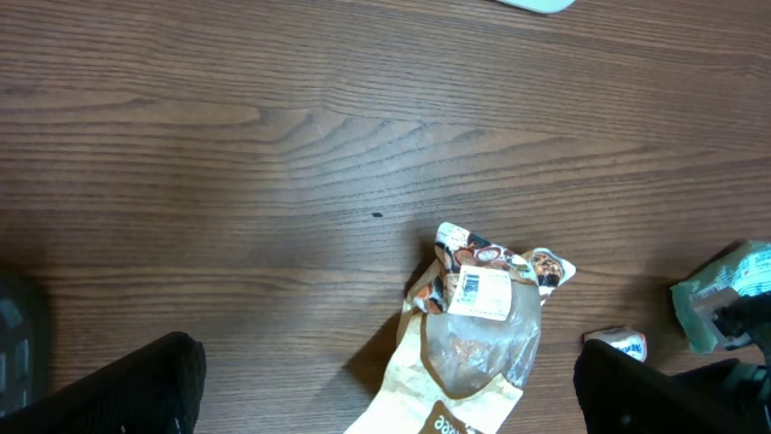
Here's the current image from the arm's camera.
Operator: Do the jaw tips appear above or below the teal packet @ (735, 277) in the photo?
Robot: Below
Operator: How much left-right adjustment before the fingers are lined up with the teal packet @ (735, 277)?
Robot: Right 342 millimeters
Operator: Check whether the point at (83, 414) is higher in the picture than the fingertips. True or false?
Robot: False
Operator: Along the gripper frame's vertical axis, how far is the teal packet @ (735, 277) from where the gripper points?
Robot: Down 147 millimeters
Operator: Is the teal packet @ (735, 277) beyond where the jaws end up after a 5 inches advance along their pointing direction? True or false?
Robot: True
